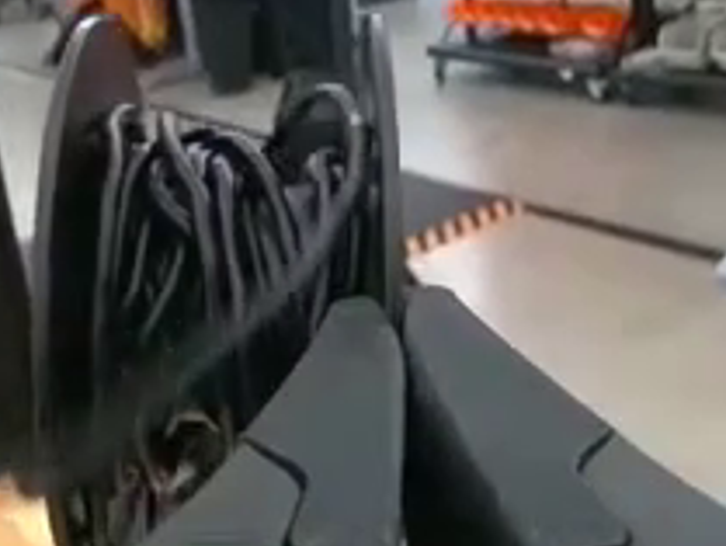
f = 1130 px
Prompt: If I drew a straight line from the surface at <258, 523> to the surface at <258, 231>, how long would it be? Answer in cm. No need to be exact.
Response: Best guess: 7 centimetres.

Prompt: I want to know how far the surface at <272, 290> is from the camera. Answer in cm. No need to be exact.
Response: 12 centimetres from the camera.

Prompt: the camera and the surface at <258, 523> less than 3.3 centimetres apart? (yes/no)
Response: No

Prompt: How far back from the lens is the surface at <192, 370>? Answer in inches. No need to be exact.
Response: Depth: 5 inches.

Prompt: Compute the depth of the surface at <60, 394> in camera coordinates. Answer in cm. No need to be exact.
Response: Somewhere near 13 centimetres.

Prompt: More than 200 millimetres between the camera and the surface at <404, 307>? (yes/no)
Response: No

